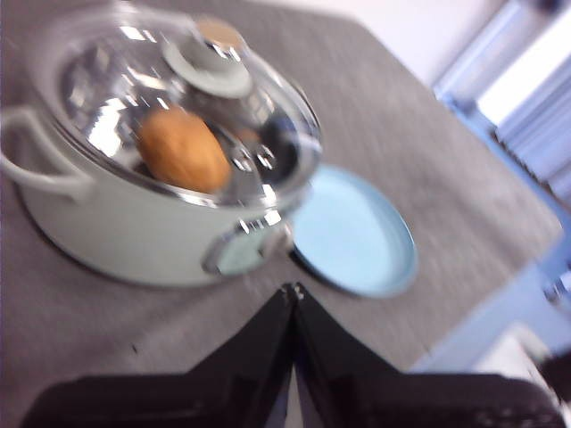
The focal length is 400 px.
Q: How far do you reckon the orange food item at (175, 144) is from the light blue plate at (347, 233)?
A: Straight line: 26.4 cm.
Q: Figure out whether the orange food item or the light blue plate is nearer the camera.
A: Closer: the orange food item
